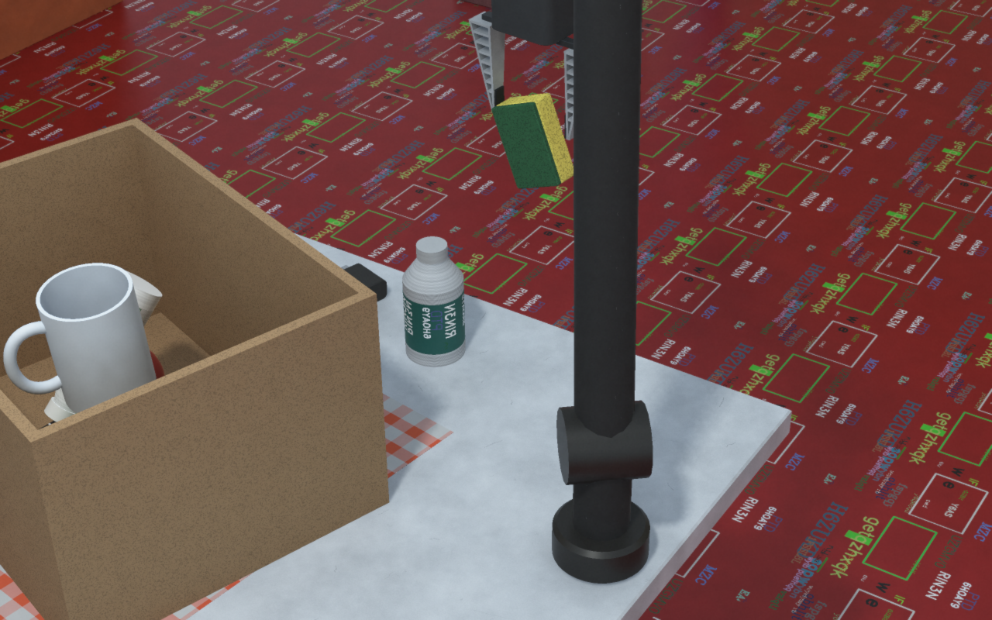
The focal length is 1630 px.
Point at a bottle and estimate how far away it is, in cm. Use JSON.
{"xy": [433, 306], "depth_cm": 155.9}
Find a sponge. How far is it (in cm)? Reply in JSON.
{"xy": [533, 141], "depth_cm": 157.3}
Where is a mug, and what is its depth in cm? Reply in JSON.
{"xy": [90, 343], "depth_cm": 124.1}
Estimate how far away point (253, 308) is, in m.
1.487
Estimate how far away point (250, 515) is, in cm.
132.8
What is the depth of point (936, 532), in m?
2.309
